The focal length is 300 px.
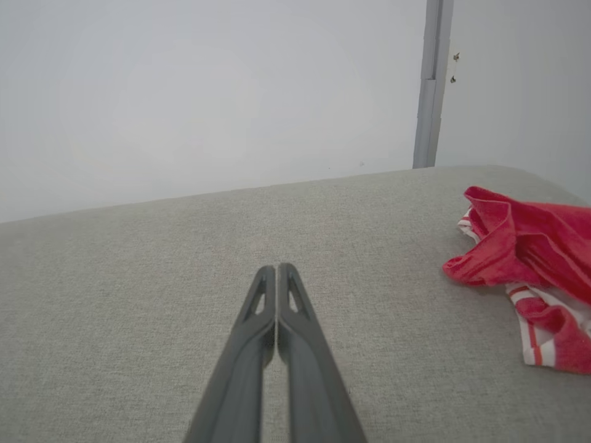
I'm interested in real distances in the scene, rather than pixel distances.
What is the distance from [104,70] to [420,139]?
0.62 metres

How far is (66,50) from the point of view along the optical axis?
50.4 centimetres

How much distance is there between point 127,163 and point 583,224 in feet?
2.31

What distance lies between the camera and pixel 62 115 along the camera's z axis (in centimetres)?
56.5

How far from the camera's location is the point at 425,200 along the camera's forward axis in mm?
361

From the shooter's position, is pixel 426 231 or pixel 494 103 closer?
pixel 426 231

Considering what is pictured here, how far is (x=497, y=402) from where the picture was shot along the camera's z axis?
0.569 feet

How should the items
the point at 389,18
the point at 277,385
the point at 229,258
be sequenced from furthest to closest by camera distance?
the point at 389,18 → the point at 229,258 → the point at 277,385

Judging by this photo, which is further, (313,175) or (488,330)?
(313,175)

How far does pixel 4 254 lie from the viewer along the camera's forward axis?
36.9cm

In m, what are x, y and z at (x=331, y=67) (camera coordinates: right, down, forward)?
(0.064, -0.276, 0.551)

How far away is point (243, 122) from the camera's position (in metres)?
0.59

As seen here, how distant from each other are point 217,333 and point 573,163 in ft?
2.74

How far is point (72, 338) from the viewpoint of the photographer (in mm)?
232

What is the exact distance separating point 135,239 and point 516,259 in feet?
1.19

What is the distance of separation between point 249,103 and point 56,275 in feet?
1.40

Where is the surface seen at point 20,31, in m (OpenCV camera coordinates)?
(-0.487, -0.340, 0.479)

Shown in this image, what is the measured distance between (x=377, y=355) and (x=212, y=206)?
0.28 meters

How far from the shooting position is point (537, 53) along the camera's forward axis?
56.9cm

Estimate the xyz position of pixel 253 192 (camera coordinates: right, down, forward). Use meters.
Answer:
(-0.060, -0.040, 0.428)

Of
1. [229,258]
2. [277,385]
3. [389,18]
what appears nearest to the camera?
[277,385]

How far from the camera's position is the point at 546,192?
1.193ft
